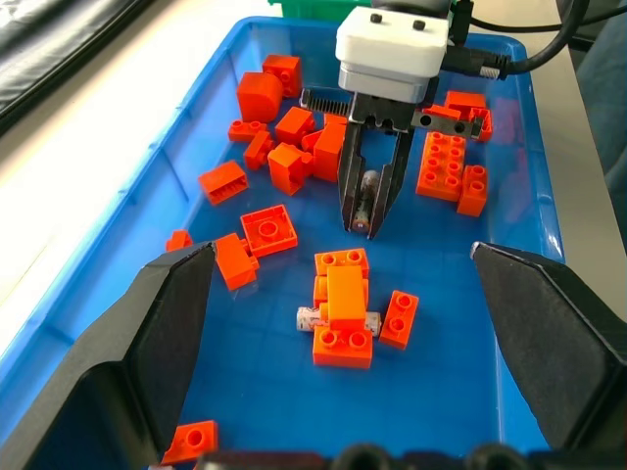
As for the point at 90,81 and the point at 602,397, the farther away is the point at 90,81.
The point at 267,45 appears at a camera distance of 33.6cm.
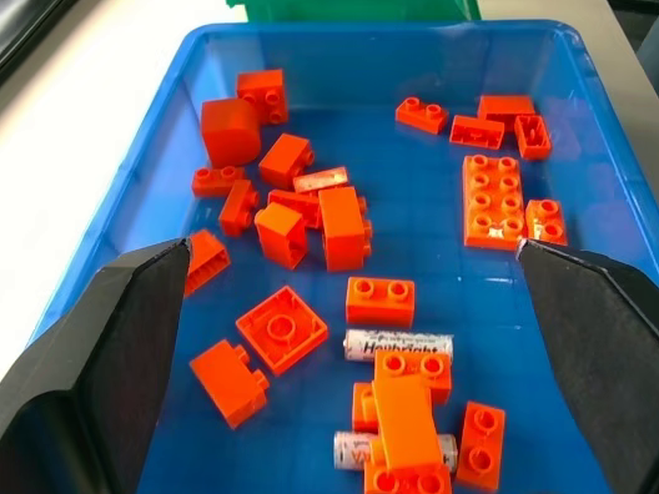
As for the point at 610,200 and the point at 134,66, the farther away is the point at 134,66.
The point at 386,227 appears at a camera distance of 26.6cm.
